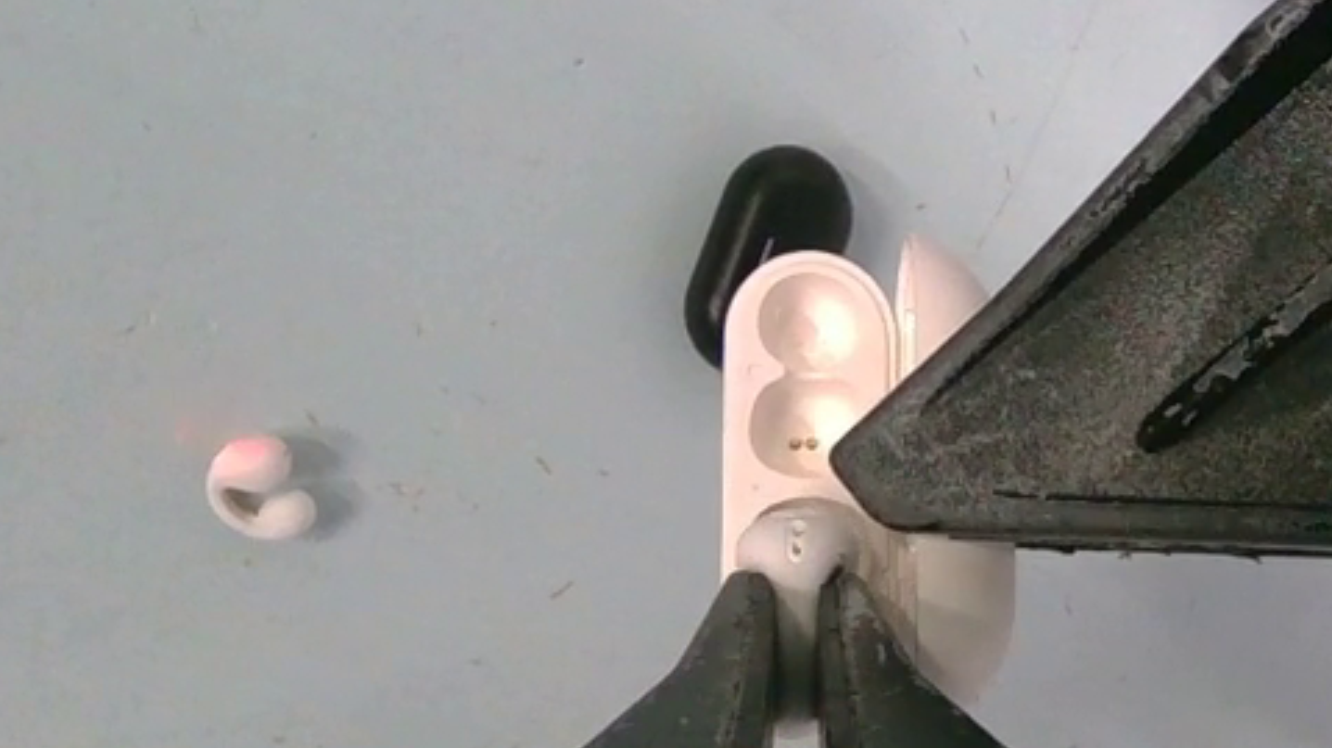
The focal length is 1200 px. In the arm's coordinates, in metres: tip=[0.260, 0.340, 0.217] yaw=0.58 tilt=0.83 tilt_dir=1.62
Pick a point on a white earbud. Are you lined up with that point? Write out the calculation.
White earbud: at (802, 538)
Spot straight below the gripper: (440, 398)
Gap right in the image ≈ -0.003 m
Gap up in the image ≈ 0.009 m (measured in the arm's xy plane; from this camera angle, the point appears below the landing spot)
Image right, in the arm's axes = (cos(yaw), sin(yaw)) = (cos(0.58), sin(0.58)) = (0.836, 0.548)
Image up, in the arm's axes = (-sin(yaw), cos(yaw)) = (-0.548, 0.836)
Move = gap right × image right + gap up × image up = -0.003 × (0.836, 0.548) + 0.009 × (-0.548, 0.836) = (-0.007, 0.006) m
Target = tip + move = (0.260, 0.340) + (-0.007, 0.006) = (0.253, 0.346) m
Length of the move = √((-0.007)² + 0.006²) = 0.009 m
Lined up (within 0.02 m)? 0.009 < 0.02, so yes
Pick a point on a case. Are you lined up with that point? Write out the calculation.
Case: at (805, 387)
Spot straight below the gripper: (440, 398)
Gap right in the image ≈ 0.009 m
Gap up in the image ≈ 0.024 m
Image right, in the arm's axes = (cos(yaw), sin(yaw)) = (cos(0.58), sin(0.58)) = (0.836, 0.548)
Image up, in the arm's axes = (-sin(yaw), cos(yaw)) = (-0.548, 0.836)
Move = gap right × image right + gap up × image up = 0.009 × (0.836, 0.548) + 0.024 × (-0.548, 0.836) = (-0.006, 0.025) m
Target = tip + move = (0.260, 0.340) + (-0.006, 0.025) = (0.254, 0.365) m
Length of the move = √((-0.006)² + 0.025²) = 0.026 m
Lined up (within 0.02 m)? 0.026 ≥ 0.02, so no
